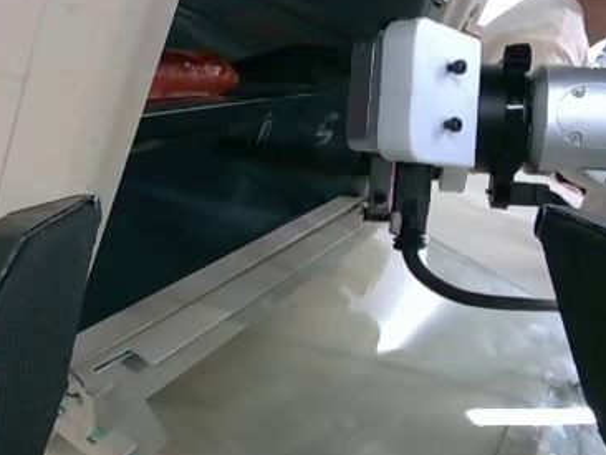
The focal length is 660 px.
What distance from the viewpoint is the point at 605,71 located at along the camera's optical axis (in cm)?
24.8

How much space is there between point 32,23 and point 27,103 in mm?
17

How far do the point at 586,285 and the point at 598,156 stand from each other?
17.6cm

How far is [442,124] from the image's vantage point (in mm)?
233

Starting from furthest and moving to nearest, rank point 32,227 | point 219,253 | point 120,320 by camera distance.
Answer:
point 219,253 > point 120,320 > point 32,227

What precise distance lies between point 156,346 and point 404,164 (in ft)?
0.371

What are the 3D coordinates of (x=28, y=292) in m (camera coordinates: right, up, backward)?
(-0.031, -0.007, -0.073)

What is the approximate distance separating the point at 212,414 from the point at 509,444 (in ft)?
0.421

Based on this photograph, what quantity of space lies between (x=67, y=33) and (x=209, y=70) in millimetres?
116

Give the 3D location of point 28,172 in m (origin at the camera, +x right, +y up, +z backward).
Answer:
(-0.061, 0.012, -0.141)

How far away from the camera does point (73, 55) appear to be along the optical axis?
5.10 inches

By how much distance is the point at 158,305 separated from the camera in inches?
9.52

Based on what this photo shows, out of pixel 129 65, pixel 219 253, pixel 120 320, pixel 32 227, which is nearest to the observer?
pixel 32 227

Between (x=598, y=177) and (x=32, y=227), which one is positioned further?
(x=598, y=177)

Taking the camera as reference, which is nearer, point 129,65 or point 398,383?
point 129,65

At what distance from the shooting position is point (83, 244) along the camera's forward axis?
93 millimetres

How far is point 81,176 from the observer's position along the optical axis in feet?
0.452

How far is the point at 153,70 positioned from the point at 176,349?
0.113 meters

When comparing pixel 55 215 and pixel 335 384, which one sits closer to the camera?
pixel 55 215

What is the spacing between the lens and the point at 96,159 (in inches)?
5.37

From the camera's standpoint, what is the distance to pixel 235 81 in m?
0.267

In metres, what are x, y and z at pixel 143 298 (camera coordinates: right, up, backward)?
(-0.063, -0.028, -0.258)

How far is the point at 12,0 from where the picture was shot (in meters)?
0.131
